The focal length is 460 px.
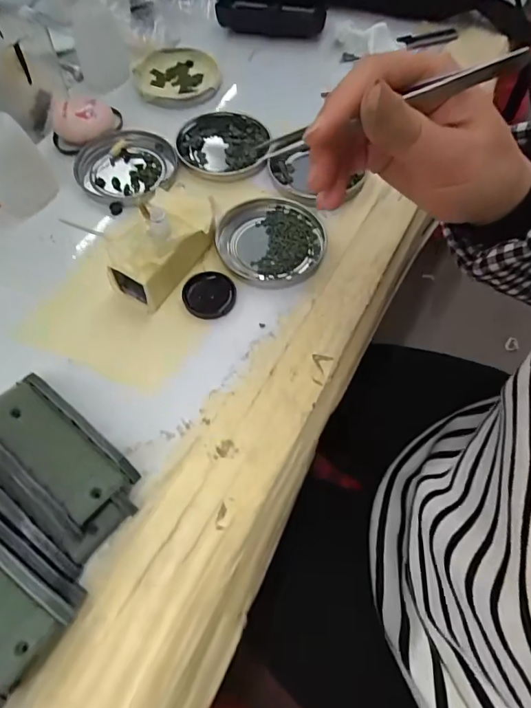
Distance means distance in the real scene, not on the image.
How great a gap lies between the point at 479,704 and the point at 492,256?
0.263 m

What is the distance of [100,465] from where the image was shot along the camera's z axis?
24.4cm

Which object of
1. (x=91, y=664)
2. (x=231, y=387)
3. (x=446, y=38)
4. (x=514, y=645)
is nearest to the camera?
(x=514, y=645)

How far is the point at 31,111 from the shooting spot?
382mm

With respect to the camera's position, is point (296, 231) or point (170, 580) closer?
point (170, 580)

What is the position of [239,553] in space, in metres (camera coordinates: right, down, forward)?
(-0.013, 0.103, 0.238)

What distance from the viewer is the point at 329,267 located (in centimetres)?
33.3

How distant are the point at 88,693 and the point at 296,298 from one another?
243mm

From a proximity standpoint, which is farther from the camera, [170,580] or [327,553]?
[327,553]

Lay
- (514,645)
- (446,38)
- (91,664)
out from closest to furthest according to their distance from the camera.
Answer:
(514,645)
(91,664)
(446,38)

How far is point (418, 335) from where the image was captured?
1054 millimetres

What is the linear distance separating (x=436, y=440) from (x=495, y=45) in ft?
1.389

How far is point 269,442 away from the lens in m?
0.272

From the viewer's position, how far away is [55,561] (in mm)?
223

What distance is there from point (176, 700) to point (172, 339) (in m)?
0.192

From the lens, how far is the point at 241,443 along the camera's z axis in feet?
0.886

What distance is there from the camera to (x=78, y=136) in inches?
15.09

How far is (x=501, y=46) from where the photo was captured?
494mm

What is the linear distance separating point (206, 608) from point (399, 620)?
0.188m

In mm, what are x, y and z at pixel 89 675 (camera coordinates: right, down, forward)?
(-79, 145, 208)

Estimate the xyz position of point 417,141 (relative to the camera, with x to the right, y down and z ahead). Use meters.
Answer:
(0.069, -0.096, 0.210)

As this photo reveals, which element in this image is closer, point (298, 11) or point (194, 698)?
point (194, 698)

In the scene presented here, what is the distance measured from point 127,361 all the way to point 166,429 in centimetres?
5.8
